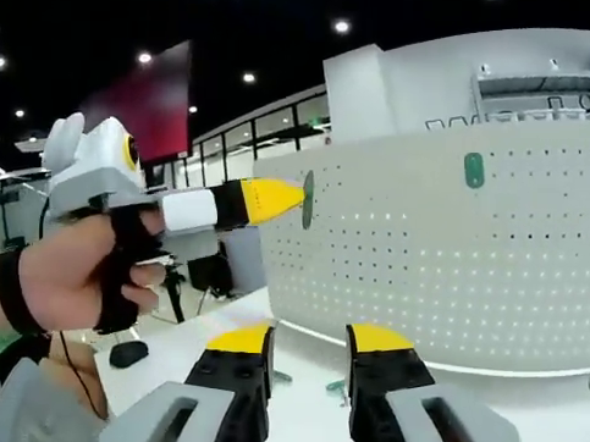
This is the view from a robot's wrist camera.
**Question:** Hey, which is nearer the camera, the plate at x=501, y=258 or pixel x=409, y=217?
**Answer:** the plate at x=501, y=258

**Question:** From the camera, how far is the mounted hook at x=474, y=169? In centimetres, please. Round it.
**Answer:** 26 centimetres

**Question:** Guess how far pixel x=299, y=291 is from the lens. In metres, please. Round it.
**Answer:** 0.51 metres

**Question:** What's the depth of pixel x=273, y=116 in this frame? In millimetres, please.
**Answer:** 4373 millimetres

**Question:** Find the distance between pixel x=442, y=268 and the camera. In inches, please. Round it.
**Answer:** 12 inches

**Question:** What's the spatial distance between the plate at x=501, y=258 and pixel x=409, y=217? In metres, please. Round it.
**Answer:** 0.14 metres

